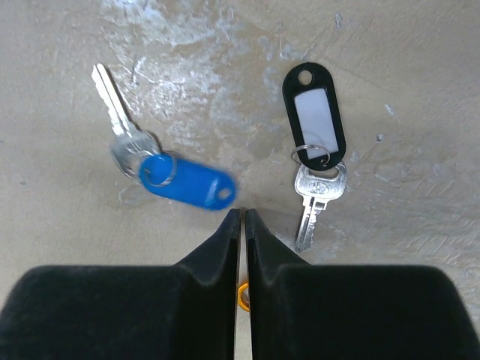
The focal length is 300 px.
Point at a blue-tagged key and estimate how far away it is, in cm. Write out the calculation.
Pixel: (172, 178)
Edge pixels: (139, 167), (234, 194)
Span in pixels = √((234 - 139)² + (194 - 167)²) = 99 px
Physical span ≈ 4.8 cm
Depth = focal length · physical span / span in pixels = 300 · 4.8 / 99 = 14.5 cm
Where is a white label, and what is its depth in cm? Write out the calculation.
Pixel: (312, 106)
Edge pixels: (308, 90), (322, 146)
Span in pixels = √((322 - 308)² + (146 - 90)²) = 58 px
Physical span ≈ 2.5 cm
Depth = focal length · physical span / span in pixels = 300 · 2.5 / 58 = 12.9 cm
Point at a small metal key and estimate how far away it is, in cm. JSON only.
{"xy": [317, 190], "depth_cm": 14.6}
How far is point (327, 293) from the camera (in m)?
0.032
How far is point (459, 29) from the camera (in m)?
0.119
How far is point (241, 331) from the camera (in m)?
0.182
